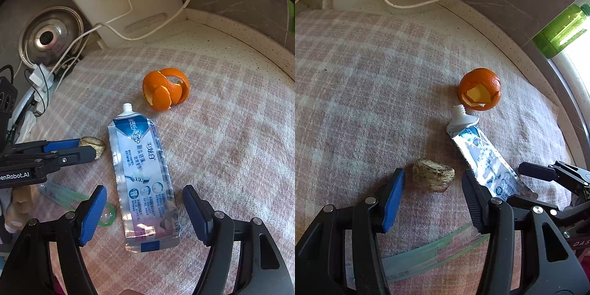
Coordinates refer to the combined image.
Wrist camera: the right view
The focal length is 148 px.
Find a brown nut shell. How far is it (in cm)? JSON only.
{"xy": [433, 178], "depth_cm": 10.6}
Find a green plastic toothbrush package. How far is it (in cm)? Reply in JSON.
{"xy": [422, 259], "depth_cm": 10.1}
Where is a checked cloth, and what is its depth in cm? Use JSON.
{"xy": [324, 104], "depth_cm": 11.4}
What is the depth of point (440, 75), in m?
0.18
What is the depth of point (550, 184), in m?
0.19
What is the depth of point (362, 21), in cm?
16.0
